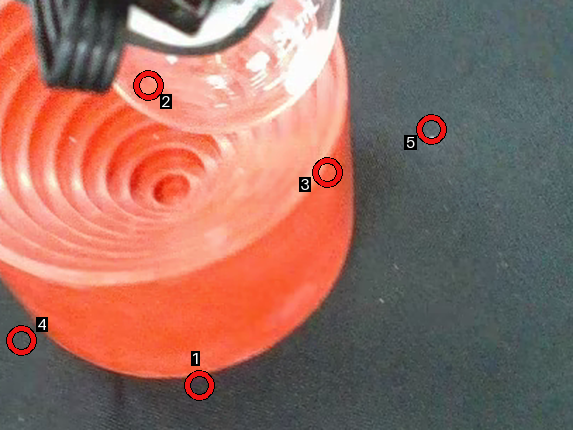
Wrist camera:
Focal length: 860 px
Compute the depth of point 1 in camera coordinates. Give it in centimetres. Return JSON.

{"value_cm": 19.5}

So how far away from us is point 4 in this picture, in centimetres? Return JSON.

{"value_cm": 20.7}

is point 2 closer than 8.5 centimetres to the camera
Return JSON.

{"value": false}

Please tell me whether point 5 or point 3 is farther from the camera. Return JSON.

{"value": "point 5"}

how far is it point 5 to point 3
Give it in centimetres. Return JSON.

{"value_cm": 6.7}

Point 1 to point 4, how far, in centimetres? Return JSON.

{"value_cm": 4.7}

